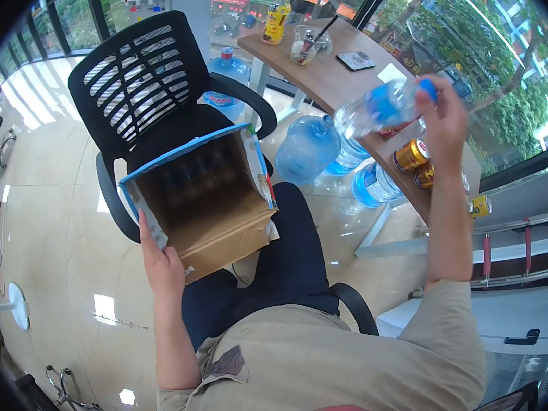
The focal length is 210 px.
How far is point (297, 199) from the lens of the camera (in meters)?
0.663

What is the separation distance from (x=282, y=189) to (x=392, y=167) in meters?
0.342

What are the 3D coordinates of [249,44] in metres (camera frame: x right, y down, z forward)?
(-0.077, -0.474, 0.485)

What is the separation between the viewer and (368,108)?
247 mm

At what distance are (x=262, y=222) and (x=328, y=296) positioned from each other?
0.903ft

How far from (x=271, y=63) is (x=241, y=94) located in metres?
0.188

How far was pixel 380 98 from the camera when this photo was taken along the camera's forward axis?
0.225 m

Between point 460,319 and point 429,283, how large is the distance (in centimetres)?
13.0

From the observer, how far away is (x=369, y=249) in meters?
1.187

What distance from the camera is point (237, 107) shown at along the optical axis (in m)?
1.095

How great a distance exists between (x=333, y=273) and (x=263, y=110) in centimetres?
97.3

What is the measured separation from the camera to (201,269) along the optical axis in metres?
0.396

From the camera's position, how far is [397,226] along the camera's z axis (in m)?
1.471

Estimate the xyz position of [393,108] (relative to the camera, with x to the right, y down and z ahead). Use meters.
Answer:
(0.152, -0.126, 0.217)

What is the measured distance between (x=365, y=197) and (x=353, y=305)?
2.859ft

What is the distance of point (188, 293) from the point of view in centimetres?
50.5

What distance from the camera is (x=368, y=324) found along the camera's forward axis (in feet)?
1.532

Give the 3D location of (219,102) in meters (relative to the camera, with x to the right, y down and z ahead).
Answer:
(-0.303, -0.565, 1.033)
